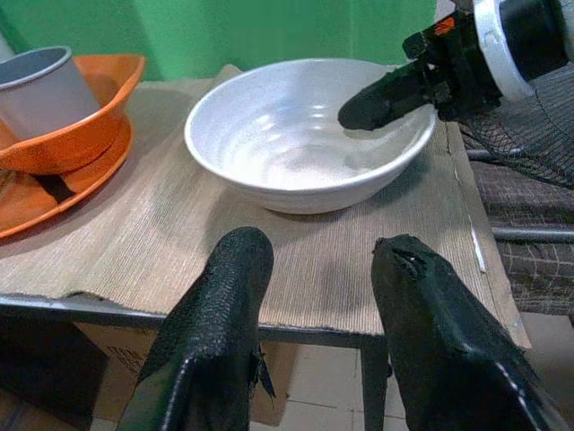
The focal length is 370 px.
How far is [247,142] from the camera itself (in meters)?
0.288

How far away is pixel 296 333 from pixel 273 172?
12.8cm

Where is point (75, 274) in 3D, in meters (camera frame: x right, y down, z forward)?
(-0.142, 0.038, 0.243)

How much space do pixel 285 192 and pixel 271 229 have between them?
0.055m

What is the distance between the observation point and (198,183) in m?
0.295

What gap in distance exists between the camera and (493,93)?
19.4 centimetres

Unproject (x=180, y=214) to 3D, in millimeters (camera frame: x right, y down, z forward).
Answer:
(-81, -2, 271)

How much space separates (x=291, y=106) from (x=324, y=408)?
0.694 meters

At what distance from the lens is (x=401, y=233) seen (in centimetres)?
23.1

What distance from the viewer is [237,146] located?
28.1cm

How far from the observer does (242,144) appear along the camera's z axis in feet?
0.935

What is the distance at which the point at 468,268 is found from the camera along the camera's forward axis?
207 mm

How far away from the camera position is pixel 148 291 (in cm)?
22.5

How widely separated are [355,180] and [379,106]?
69mm

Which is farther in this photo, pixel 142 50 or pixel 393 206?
pixel 142 50

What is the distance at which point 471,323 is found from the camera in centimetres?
6.2

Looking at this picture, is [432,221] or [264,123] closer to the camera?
[432,221]

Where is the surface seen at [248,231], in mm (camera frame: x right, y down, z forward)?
(-11, 4, 93)

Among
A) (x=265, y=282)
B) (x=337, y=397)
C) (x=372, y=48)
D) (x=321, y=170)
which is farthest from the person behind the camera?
(x=337, y=397)

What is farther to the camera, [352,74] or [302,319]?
[352,74]

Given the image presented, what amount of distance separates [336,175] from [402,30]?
0.694ft

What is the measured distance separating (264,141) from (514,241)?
1.568 feet

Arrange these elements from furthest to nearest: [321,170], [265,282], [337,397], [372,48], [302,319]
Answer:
[337,397], [372,48], [321,170], [302,319], [265,282]
